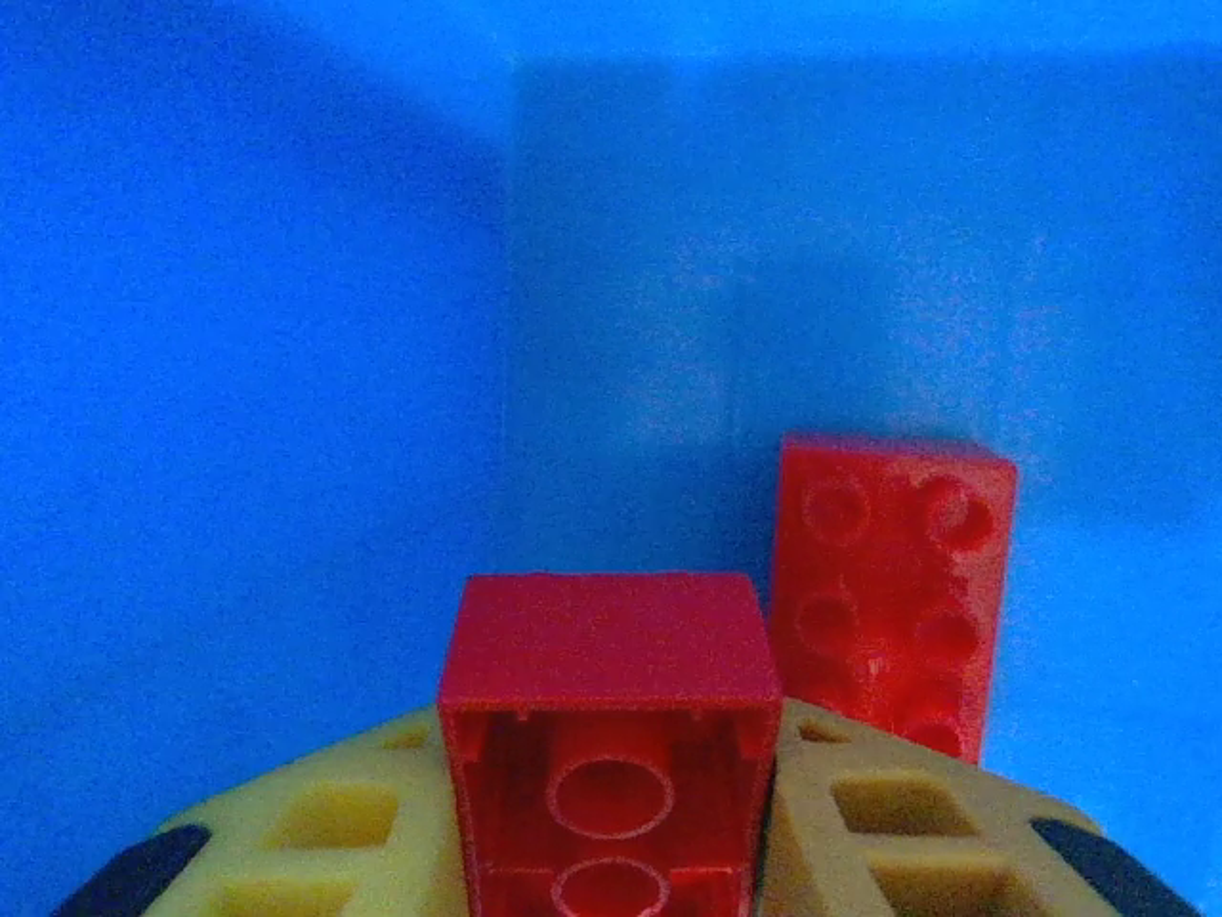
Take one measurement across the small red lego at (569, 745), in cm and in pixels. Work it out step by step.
Actual span ≈ 2.8 cm
Edges: (447, 745), (772, 745)
Apparent span = 772 - 447 = 325 px
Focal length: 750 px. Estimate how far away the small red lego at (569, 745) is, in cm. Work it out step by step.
Depth = focal length × actual span / apparent span = 750 × 2.8 / 325 = 6.5 cm
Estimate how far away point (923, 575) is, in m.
0.105
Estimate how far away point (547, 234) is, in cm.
13.3
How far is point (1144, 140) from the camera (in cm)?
10.7
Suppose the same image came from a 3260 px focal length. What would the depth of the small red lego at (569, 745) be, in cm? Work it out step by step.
Depth = focal length × actual span / apparent span = 3260 × 2.8 / 325 = 28.1 cm
